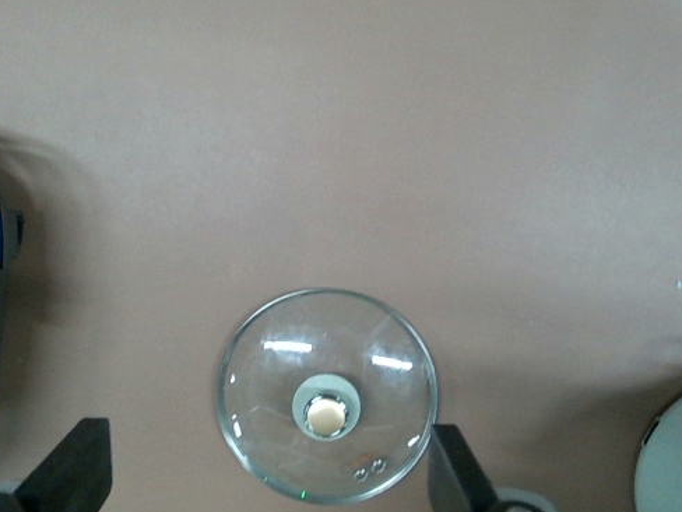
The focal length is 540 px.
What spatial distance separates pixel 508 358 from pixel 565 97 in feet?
0.934

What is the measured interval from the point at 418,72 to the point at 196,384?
0.418 meters

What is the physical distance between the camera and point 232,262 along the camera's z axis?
1.933 ft

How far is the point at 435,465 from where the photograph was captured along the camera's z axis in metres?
0.145

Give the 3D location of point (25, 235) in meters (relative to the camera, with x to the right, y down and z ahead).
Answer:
(-0.354, -0.023, 0.583)

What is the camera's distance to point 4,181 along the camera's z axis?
578 millimetres

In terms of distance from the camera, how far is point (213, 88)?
0.575 meters

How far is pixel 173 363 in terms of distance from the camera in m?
0.596

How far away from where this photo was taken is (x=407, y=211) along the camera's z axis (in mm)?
588

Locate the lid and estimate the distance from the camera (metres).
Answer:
[326,395], 0.546 metres

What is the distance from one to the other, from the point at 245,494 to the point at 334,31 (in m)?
0.520

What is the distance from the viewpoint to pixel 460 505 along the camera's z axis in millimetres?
123

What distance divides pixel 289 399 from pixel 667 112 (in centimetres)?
50.4

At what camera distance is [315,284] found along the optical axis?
1.945 feet

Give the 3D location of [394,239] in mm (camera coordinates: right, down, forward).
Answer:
(57, -17, 590)
